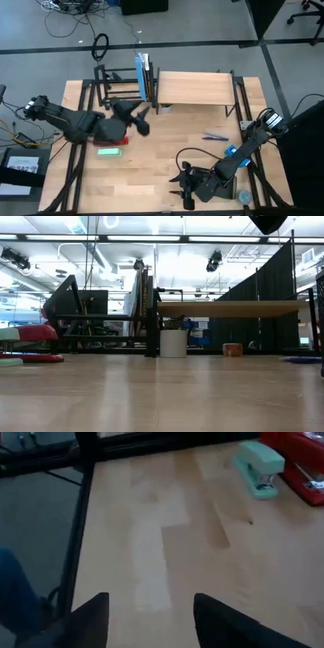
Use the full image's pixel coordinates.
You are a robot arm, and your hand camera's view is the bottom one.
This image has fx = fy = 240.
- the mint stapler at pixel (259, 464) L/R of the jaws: Right.
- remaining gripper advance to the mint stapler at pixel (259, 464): 27 centimeters.
